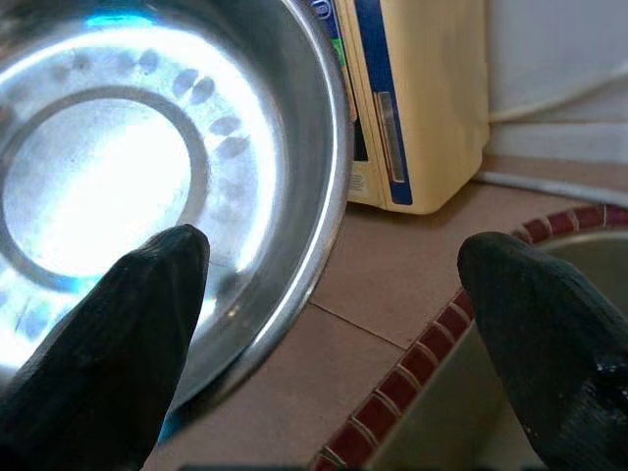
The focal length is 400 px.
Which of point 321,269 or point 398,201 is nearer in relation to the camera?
point 321,269

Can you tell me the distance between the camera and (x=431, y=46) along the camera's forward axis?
26.9cm

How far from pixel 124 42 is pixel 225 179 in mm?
64

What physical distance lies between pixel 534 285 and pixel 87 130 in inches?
5.78

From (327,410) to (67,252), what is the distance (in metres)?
0.149

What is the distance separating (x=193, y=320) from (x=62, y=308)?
65mm

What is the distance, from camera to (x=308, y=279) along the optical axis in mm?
90

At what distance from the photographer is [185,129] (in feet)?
0.460

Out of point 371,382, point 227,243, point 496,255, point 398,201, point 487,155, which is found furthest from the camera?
point 487,155

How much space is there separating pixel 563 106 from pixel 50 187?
39.1 cm

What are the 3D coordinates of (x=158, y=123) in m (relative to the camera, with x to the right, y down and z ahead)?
(-0.055, -0.039, 0.141)

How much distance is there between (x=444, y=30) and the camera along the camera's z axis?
0.275 m

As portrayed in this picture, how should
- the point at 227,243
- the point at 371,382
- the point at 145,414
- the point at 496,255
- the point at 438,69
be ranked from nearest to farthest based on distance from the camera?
1. the point at 145,414
2. the point at 496,255
3. the point at 227,243
4. the point at 371,382
5. the point at 438,69

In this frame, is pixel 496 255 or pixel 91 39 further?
pixel 91 39

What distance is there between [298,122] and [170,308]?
0.073 metres

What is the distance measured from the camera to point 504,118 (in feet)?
1.251

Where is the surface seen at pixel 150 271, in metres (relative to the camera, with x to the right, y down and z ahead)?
(-0.030, 0.007, 0.073)

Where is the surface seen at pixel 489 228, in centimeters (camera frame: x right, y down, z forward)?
(14.2, -0.2, 31.2)

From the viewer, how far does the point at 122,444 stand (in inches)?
2.37

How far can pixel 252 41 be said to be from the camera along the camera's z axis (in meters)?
0.130

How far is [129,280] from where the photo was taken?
0.229 feet

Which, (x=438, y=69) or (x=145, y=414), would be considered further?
(x=438, y=69)

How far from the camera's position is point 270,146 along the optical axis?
13.3 cm
